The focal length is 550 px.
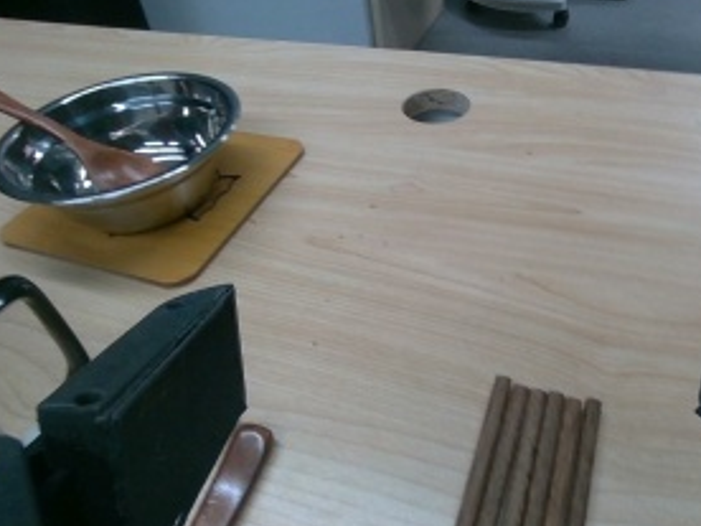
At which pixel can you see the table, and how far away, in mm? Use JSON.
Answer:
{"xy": [598, 224], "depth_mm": 287}

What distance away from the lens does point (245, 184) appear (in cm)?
35.5

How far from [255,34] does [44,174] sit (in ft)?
5.177

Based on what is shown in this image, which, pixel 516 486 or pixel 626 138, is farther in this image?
pixel 626 138

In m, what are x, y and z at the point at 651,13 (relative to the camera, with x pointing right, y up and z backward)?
(1.038, 0.862, -1.792)

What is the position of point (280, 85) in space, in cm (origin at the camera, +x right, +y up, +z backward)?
(-5.4, 14.2, -45.5)

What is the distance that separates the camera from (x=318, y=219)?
0.326m

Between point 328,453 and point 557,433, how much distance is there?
0.295 ft

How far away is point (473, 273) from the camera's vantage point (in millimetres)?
276

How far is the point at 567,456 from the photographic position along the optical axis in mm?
194

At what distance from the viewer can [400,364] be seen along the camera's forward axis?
24.5cm

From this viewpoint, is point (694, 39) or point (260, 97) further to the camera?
point (694, 39)

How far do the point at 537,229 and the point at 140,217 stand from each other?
216 millimetres

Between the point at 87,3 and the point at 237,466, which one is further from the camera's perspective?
the point at 87,3

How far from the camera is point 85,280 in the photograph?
0.318 metres

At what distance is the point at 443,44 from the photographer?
1822mm

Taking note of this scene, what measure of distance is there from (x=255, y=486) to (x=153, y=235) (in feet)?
0.561

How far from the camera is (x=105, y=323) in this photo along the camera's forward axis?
0.291 meters
